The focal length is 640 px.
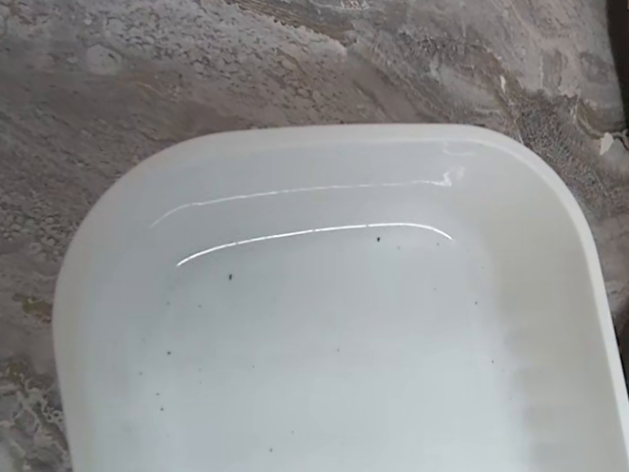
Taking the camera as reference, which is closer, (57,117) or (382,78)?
(57,117)

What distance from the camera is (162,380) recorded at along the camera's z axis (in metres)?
0.237

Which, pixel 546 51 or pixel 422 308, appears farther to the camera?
pixel 546 51

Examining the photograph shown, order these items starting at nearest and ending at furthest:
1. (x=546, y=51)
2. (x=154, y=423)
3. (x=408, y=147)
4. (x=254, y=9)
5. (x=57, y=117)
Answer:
(x=408, y=147), (x=154, y=423), (x=57, y=117), (x=254, y=9), (x=546, y=51)

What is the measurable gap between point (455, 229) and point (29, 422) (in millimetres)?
152

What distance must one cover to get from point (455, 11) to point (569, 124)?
72 mm

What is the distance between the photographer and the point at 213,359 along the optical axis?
242mm

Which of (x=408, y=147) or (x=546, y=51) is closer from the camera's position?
(x=408, y=147)

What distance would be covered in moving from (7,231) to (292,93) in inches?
4.00

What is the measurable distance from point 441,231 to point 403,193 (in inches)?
1.03

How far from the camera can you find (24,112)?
0.828 feet

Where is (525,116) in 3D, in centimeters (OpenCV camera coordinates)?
(9.7, -5.3, 29.0)

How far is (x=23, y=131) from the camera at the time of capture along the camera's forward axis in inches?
9.89

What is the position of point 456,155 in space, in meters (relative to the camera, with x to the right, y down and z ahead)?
(0.048, -0.026, 0.220)

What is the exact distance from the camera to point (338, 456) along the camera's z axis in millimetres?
241

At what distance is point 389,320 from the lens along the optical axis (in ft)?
0.836

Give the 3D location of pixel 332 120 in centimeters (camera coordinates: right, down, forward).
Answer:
(1.0, -4.3, 27.1)

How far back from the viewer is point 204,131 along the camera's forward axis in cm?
26.1

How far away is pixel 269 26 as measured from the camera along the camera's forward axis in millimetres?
274

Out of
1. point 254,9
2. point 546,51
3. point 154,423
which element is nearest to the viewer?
point 154,423

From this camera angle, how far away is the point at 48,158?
0.823ft

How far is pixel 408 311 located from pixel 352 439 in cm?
5.0

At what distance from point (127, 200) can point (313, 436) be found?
0.102 metres
